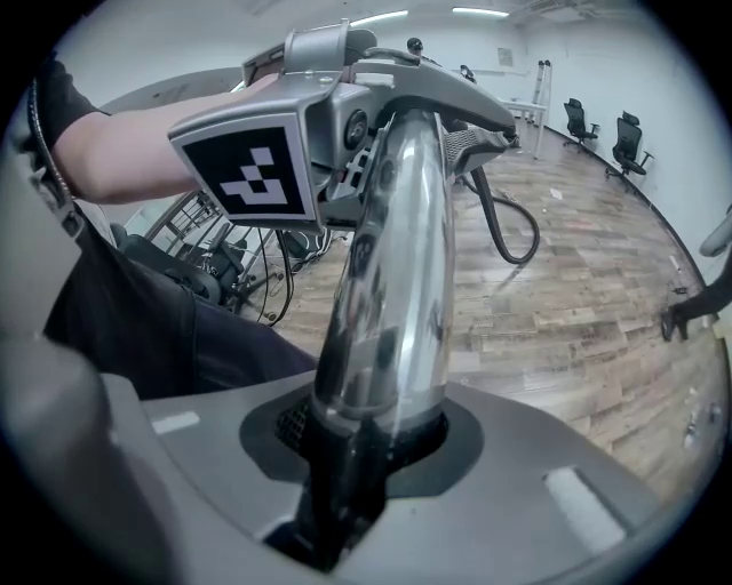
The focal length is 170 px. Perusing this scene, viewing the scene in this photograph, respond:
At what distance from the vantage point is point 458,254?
1045mm

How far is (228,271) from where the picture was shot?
90.7 centimetres

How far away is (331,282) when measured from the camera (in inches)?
47.43

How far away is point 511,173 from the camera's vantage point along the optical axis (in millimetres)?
1395

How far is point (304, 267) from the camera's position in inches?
54.20

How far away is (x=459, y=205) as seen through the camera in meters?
1.299

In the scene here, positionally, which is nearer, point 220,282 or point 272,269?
point 220,282

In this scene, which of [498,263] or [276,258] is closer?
[498,263]

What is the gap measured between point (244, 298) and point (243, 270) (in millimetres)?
399

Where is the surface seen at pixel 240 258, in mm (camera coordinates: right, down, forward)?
(-839, -193, 1017)

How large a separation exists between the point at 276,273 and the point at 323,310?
654 millimetres

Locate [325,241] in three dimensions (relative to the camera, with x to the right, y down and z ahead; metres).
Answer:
(-0.330, -0.379, 1.392)

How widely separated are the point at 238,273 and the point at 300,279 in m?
0.460

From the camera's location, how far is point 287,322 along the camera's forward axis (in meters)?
1.122

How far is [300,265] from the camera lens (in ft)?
4.558

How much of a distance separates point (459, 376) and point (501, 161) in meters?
2.560

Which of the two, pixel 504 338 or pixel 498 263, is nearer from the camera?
pixel 504 338
